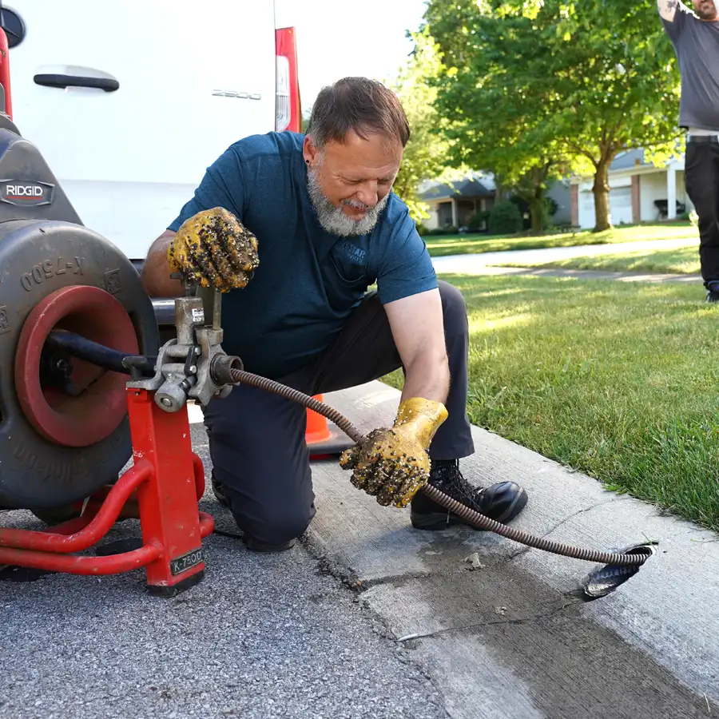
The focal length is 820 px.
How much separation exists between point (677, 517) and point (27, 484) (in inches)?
70.7

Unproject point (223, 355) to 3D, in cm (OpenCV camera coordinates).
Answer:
(-34, -1, 206)

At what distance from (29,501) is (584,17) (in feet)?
39.7

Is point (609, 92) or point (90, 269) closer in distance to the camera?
point (90, 269)

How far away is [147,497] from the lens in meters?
2.10

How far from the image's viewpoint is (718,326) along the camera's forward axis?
16.0 feet

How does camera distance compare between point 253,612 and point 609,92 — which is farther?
point 609,92

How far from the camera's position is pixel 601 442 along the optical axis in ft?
9.76

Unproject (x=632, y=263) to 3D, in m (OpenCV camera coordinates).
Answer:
(3.55, -1.25, 10.68)

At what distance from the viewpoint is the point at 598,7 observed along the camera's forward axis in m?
10.0

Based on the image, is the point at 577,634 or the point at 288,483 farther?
the point at 288,483

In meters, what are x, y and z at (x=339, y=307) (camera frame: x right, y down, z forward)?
(-0.07, -0.17, 2.73)

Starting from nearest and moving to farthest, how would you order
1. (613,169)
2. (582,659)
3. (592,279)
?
(582,659) → (592,279) → (613,169)

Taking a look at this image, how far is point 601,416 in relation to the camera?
323 cm

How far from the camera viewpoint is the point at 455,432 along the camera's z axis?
261 centimetres

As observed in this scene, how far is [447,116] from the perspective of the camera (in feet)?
74.4

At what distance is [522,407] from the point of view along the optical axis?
11.8 ft

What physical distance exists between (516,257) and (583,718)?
14864 mm

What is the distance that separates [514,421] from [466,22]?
2835 centimetres

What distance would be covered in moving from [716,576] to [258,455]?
52.9 inches

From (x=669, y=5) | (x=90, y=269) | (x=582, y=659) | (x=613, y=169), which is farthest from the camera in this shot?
(x=613, y=169)

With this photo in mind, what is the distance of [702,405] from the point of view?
10.4 ft

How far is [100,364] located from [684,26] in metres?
5.18
